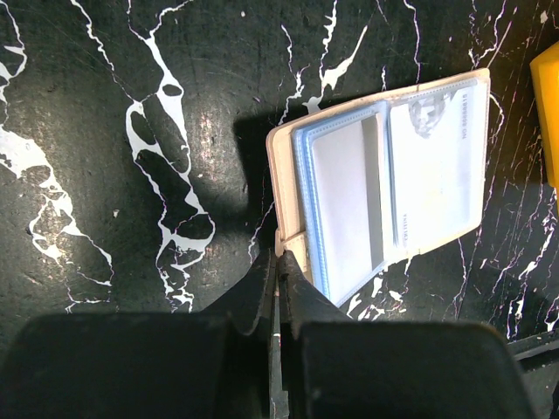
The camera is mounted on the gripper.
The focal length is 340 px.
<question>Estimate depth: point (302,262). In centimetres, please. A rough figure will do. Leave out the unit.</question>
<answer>16</answer>
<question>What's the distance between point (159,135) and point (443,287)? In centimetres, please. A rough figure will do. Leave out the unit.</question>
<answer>22</answer>
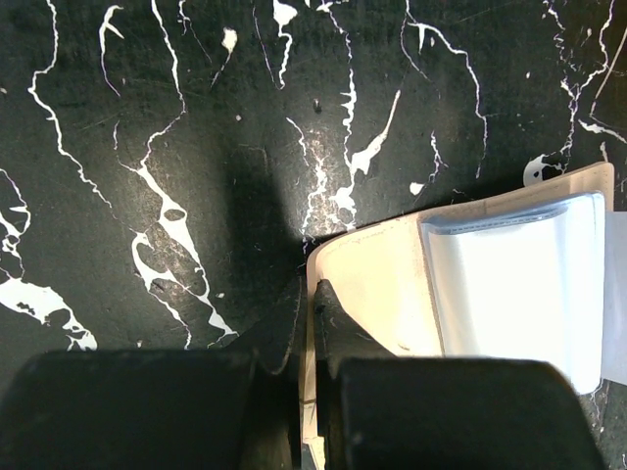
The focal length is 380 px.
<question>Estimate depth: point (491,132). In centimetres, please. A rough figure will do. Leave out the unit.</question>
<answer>16</answer>
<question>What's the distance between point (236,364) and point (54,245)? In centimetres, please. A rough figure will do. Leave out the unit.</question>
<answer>14</answer>
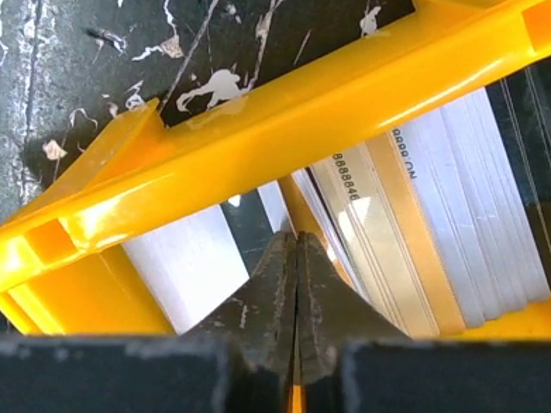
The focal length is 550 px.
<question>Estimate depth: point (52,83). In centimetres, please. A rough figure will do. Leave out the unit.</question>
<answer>16</answer>
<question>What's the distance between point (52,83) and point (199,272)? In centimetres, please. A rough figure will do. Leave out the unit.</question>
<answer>7</answer>
